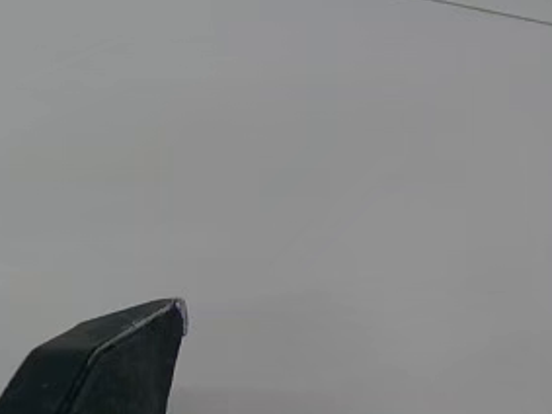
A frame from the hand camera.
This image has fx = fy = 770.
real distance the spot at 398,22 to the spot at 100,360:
22.0 cm.
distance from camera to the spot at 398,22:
27.4 cm.
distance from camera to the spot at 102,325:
8.9 cm.
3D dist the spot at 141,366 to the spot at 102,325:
0.6 cm.
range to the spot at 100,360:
7.8 cm.
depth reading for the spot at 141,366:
8.8 cm.
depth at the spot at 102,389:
7.7 cm.
